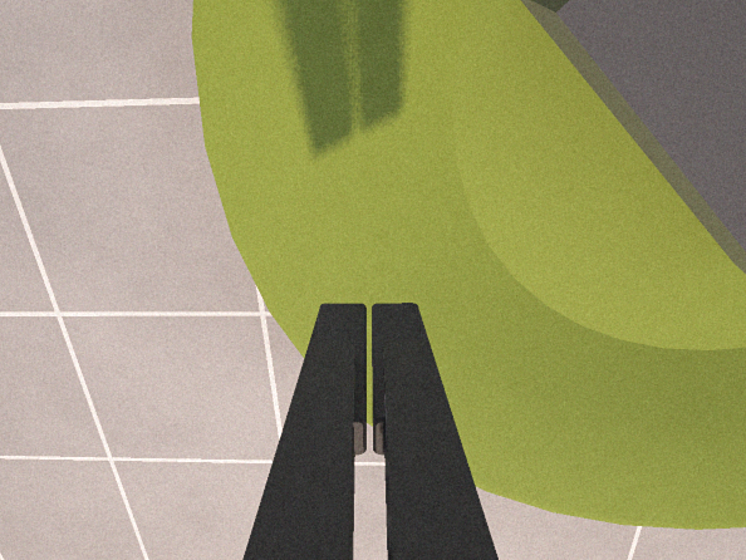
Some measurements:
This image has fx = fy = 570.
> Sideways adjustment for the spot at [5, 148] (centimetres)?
Left by 8.8 cm
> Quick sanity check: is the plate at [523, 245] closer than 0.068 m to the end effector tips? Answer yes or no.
Yes
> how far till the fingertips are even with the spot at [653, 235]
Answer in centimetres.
3.1 cm
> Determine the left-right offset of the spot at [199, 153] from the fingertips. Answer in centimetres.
Left by 4.1 cm
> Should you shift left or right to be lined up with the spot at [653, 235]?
Right
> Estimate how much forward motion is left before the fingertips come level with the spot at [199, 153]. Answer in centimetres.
4.0 cm
